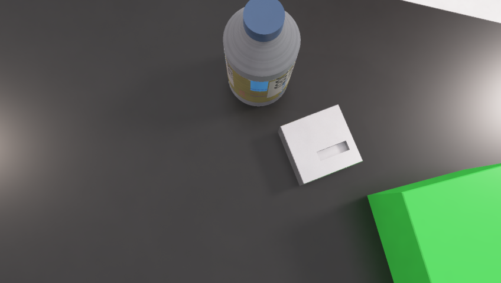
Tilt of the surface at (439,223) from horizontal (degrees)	0
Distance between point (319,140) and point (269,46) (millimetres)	117
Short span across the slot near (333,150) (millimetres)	9
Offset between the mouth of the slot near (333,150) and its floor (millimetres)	8
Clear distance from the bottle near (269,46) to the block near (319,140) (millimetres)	30
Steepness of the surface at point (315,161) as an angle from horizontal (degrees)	0
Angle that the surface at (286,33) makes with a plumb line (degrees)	34
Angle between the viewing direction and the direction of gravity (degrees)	9
